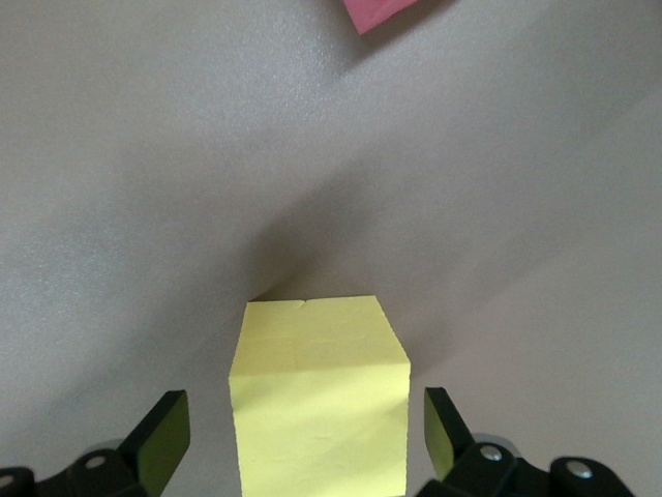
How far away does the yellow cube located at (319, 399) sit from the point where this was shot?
0.141 m.
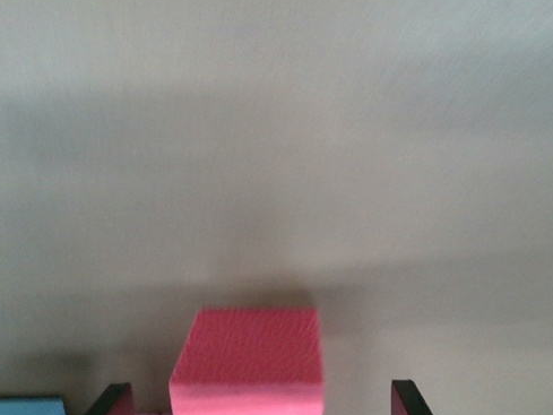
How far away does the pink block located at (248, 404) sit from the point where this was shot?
0.154 m.
